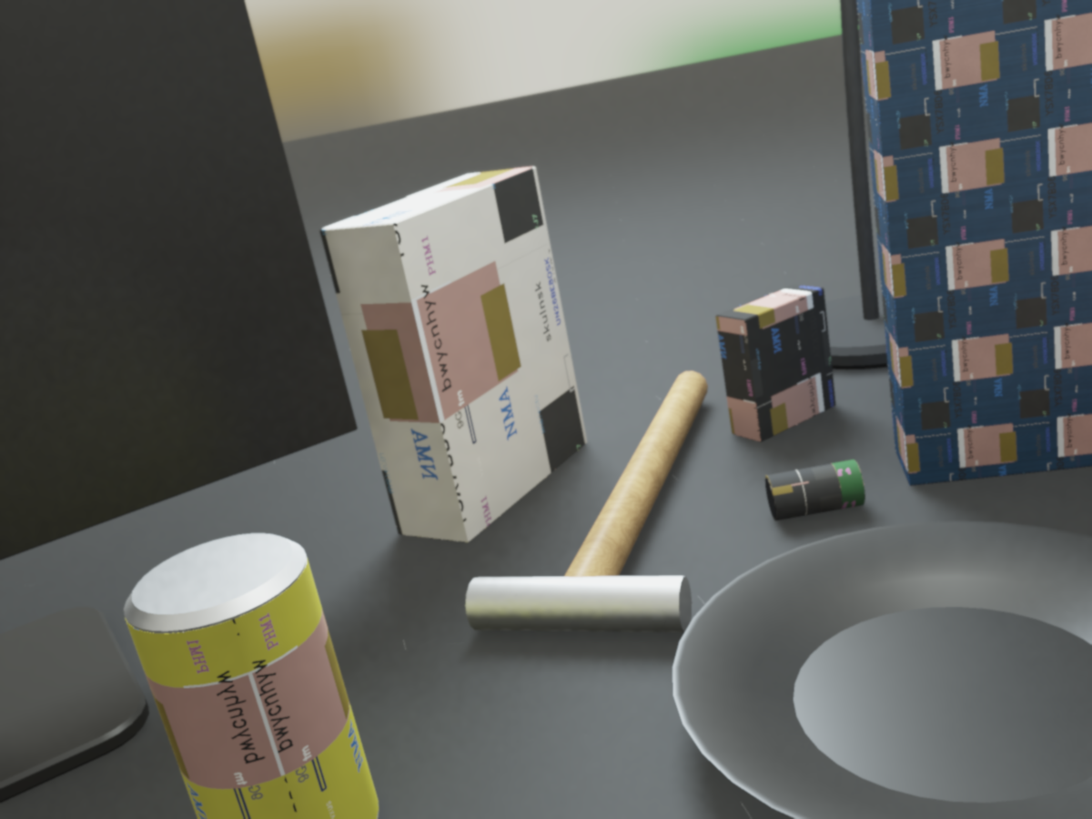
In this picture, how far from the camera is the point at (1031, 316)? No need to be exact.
Around 58 centimetres.
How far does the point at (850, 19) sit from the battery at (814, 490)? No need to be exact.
Around 39 centimetres.
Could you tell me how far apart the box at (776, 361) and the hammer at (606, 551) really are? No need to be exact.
Around 22 centimetres.
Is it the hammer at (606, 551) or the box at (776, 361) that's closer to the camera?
The hammer.
